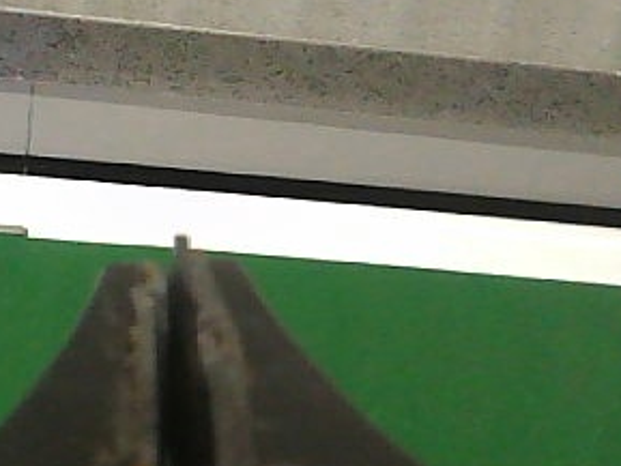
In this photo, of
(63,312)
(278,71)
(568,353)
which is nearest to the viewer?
(63,312)

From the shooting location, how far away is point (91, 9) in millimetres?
548

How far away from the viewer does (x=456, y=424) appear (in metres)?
0.338

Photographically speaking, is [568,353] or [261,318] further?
[568,353]

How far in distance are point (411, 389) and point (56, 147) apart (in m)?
0.305

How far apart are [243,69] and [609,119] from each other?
207 mm

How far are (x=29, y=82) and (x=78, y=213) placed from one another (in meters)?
0.078

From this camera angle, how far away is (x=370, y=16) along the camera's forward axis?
0.622 metres

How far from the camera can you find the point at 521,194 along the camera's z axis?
64.5 cm

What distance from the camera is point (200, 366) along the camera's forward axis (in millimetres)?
100

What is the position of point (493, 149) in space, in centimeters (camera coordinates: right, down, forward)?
(10.4, -4.9, 62.5)

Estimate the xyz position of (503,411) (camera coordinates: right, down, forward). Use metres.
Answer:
(0.058, 0.054, 0.348)

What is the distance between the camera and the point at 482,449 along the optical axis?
1.084 feet

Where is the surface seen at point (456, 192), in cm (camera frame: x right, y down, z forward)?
(8.5, -2.5, 63.7)

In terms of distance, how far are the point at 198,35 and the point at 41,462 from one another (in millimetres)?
489

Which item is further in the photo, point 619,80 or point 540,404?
point 619,80

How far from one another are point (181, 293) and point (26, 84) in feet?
1.524

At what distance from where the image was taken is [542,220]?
2.160ft

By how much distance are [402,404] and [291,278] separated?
0.070m

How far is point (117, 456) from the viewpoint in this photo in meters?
0.080

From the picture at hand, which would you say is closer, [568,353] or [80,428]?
[80,428]

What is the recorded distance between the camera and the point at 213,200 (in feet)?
1.918

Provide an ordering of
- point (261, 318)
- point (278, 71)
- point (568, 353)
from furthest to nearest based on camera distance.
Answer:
point (278, 71)
point (568, 353)
point (261, 318)
